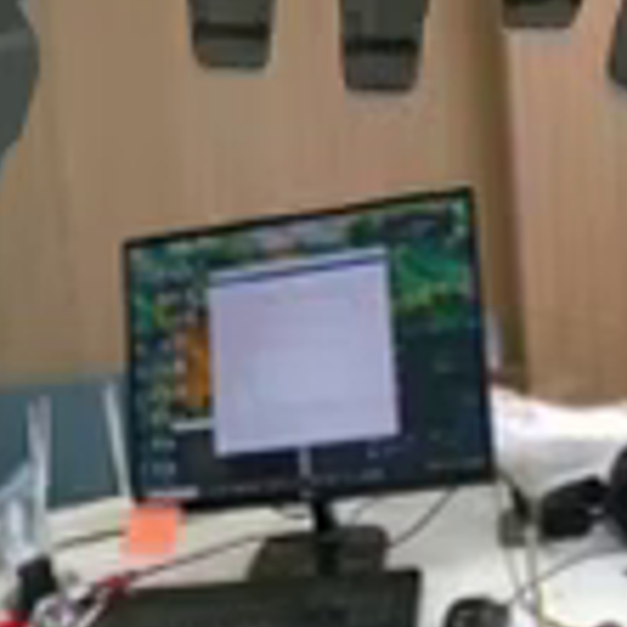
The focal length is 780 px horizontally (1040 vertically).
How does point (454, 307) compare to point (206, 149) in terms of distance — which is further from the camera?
point (206, 149)

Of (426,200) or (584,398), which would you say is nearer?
(426,200)

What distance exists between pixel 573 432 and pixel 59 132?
7.161 ft

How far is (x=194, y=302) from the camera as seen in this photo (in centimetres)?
116.4

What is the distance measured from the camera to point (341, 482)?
110.2 cm

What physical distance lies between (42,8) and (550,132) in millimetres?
1796

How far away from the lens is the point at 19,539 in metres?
1.227

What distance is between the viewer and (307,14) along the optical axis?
8.978ft

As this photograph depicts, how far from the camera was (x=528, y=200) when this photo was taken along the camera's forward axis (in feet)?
8.088

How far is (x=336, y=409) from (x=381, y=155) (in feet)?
5.644

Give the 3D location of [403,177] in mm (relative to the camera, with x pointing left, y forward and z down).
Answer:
(-323, 2734, -363)

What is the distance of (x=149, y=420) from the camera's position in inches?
45.98

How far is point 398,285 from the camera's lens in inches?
43.40

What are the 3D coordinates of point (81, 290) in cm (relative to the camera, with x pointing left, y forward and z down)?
(81.7, 278.5, -6.1)

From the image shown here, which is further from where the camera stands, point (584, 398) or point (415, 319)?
point (584, 398)

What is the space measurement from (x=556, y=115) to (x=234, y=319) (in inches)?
65.50

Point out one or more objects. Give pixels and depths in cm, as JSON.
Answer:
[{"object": "monitor", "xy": [307, 353], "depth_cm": 112.4}]

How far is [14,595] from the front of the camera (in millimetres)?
1175
